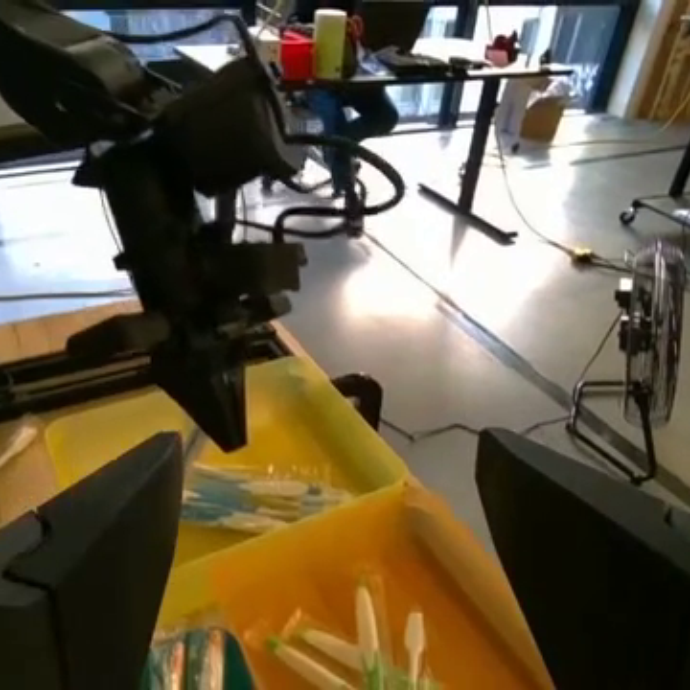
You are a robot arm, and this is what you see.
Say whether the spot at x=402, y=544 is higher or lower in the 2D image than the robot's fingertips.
In the 2D image, the spot at x=402, y=544 appears lower than the robot's fingertips.

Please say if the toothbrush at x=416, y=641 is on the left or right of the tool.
Right, no doubt.

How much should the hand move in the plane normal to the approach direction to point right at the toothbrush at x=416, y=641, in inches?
You'd move 3.2 in right and 11.0 in down.

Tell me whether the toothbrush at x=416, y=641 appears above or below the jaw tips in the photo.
In the photo, the toothbrush at x=416, y=641 is below the jaw tips.

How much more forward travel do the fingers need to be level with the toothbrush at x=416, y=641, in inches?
That'd be 8.9 in.

